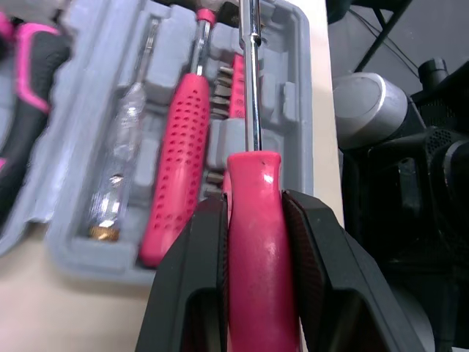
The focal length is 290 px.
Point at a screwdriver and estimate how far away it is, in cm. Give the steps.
Position in the image: (183, 150)
Edge pixels: (165, 135), (205, 143)
Size in pixels = √((205 − 165)² + (143 − 135)²) = 41 px
Actual size ≈ 2.0 cm
Distance = focal length × actual size / size in pixels = 290 × 2.0 / 41 = 14.1 cm
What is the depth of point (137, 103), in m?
0.140
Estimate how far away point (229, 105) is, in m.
0.163
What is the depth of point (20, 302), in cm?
11.5
